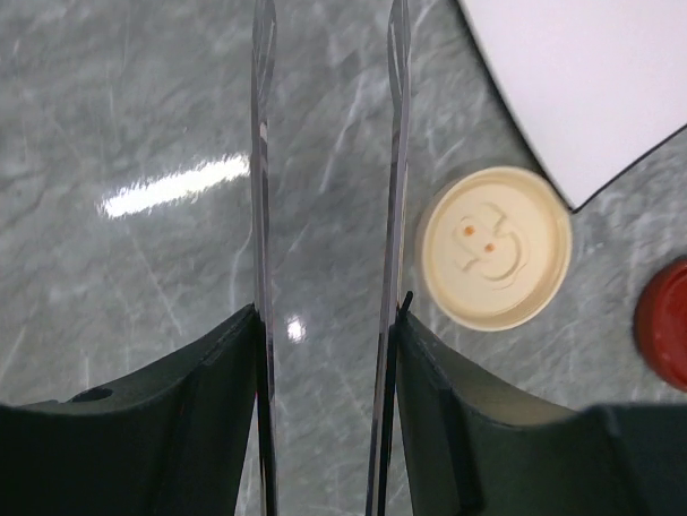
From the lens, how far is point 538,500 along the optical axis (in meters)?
0.05

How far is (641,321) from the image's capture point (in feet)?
1.17

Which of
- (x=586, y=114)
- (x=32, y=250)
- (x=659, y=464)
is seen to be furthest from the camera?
(x=586, y=114)

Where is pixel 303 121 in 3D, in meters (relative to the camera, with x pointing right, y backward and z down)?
(-0.026, -0.289, -0.089)

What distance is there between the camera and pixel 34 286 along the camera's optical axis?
0.27 metres

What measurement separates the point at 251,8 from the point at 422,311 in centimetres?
23.1

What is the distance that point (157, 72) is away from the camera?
0.27 metres

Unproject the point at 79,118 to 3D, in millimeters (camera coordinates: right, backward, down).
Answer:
(-156, -262, -83)

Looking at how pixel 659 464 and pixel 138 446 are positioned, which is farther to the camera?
pixel 138 446

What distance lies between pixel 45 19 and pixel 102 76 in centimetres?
4.0

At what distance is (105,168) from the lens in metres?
0.27

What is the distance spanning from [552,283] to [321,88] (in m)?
0.22

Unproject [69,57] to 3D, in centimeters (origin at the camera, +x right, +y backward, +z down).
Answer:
(-15.9, -25.7, -11.6)

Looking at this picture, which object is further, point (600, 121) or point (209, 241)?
point (600, 121)

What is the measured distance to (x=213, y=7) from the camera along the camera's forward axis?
26.9 centimetres

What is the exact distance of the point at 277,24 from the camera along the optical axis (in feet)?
0.91

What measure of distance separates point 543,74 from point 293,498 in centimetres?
35.5

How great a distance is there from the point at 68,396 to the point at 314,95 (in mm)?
251

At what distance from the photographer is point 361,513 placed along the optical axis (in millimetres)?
341

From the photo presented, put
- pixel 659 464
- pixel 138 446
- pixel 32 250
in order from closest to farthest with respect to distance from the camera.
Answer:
pixel 659 464
pixel 138 446
pixel 32 250

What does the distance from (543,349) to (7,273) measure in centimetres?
38.1

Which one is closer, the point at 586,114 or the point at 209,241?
the point at 209,241

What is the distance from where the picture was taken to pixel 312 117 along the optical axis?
29.0cm
